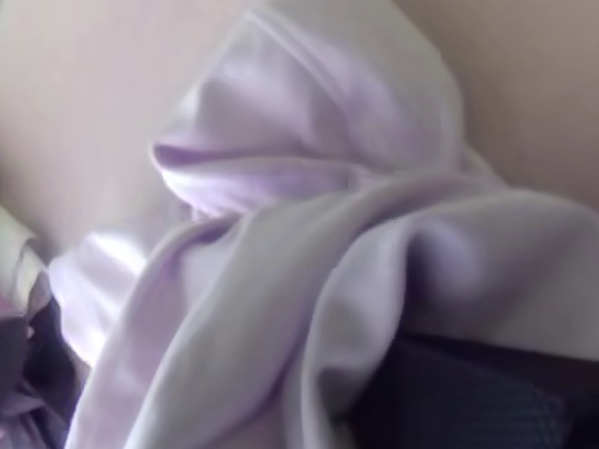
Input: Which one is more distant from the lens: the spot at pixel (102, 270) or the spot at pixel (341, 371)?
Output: spot at pixel (102, 270)
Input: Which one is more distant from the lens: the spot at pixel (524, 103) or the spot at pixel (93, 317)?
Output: spot at pixel (93, 317)
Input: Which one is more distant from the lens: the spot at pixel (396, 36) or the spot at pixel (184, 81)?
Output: spot at pixel (184, 81)
